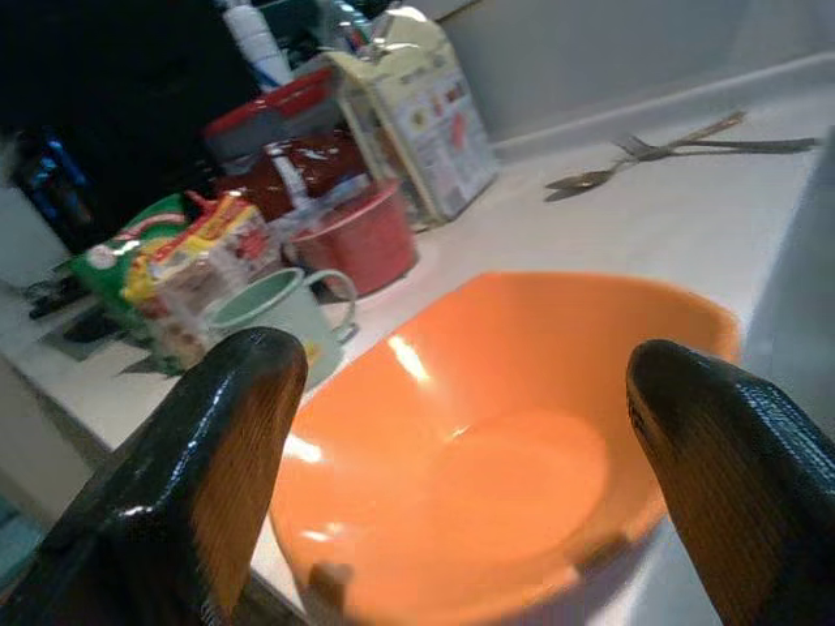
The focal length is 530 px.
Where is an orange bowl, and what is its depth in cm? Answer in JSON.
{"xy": [497, 444], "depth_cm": 26.7}
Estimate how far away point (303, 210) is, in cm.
56.1
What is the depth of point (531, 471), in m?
0.24
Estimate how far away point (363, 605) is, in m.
0.16
